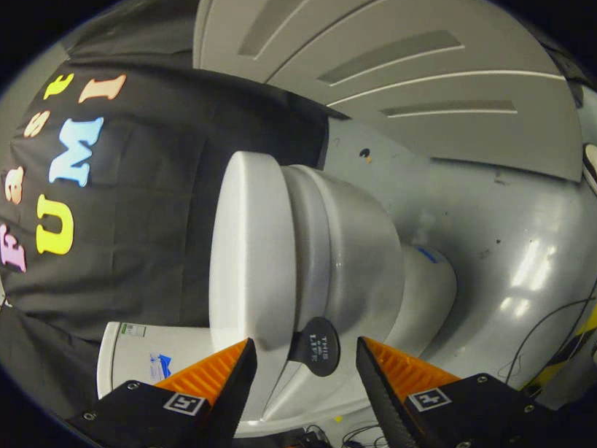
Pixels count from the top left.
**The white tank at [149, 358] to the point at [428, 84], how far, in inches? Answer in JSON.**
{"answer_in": 30.3}

